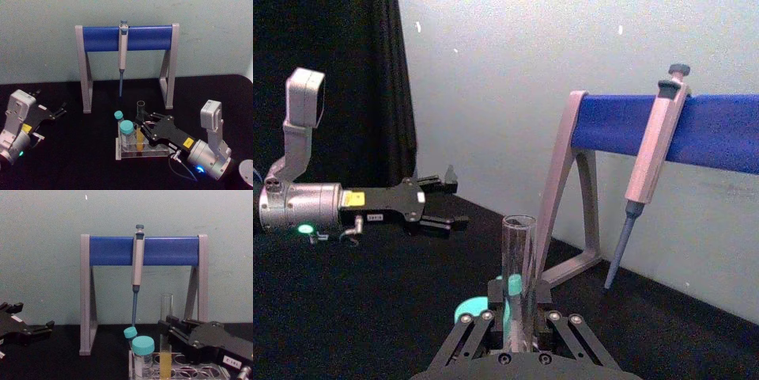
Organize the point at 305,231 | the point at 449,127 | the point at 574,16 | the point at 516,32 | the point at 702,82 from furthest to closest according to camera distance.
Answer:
the point at 449,127 > the point at 516,32 > the point at 574,16 > the point at 702,82 > the point at 305,231

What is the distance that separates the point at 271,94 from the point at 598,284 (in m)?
0.891

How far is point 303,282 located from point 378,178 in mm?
600

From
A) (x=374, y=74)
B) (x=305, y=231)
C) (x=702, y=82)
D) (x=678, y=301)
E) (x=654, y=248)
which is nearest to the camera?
(x=305, y=231)

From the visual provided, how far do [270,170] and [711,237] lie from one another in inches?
20.81

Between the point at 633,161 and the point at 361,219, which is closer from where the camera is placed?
the point at 361,219

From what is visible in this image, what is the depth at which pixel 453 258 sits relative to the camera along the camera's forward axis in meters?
0.517

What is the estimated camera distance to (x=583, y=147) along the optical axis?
15.25 inches

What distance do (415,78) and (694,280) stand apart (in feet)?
2.785

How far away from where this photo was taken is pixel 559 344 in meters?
0.128

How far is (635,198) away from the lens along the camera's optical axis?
30.2 centimetres

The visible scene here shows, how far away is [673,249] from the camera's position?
445 mm

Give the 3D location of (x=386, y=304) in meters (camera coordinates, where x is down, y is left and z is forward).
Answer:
(0.147, 0.149, 0.396)

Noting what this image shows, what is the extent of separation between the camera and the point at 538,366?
98mm

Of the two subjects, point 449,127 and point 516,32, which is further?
point 449,127

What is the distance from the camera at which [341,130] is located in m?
0.907

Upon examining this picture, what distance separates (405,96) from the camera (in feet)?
3.101

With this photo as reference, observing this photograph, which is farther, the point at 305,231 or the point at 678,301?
the point at 678,301

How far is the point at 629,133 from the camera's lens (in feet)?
1.126

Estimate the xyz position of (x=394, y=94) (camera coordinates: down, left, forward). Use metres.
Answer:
(-0.288, 0.329, 0.935)

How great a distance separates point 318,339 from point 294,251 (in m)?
0.263

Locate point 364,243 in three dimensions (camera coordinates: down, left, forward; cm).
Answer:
(9.7, 25.6, 56.6)

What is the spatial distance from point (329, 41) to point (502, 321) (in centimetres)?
97.0
